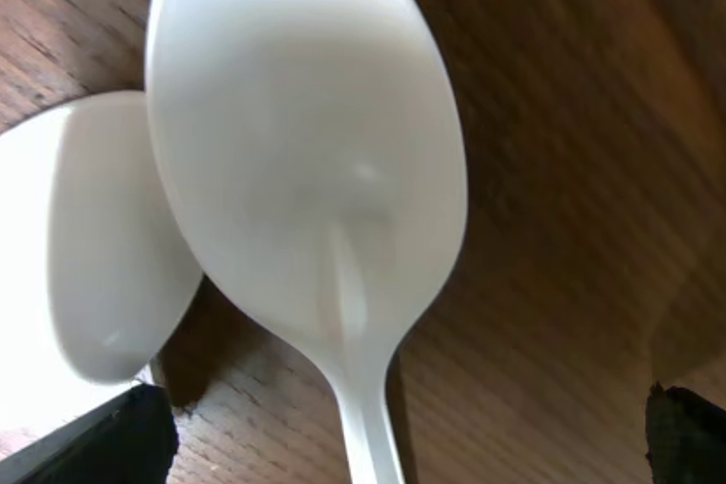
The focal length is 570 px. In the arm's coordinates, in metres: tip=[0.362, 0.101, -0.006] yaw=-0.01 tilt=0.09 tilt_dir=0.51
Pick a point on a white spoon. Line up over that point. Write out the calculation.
White spoon: at (46, 274)
Going straight down, the gripper lands at: (396, 390)
Gap right in the picture ≈ -0.053 m
Gap up in the picture ≈ 0.026 m
Picture right, in the arm's axes = (cos(yaw), sin(yaw)) = (cos(-0.01), sin(-0.01)) = (1.000, -0.010)
Picture up, in the arm's axes = (-sin(yaw), cos(yaw)) = (0.010, 1.000)
Move = gap right × picture right + gap up × picture up = -0.053 × (1.000, -0.010) + 0.026 × (0.010, 1.000) = (-0.053, 0.027) m
Target = tip + move = (0.362, 0.101) + (-0.053, 0.027) = (0.309, 0.128) m
Distance to move = √((-0.053)² + 0.027²) = 0.059 m
Already lined up (within 0.02 m)? 0.059 ≥ 0.02, so no
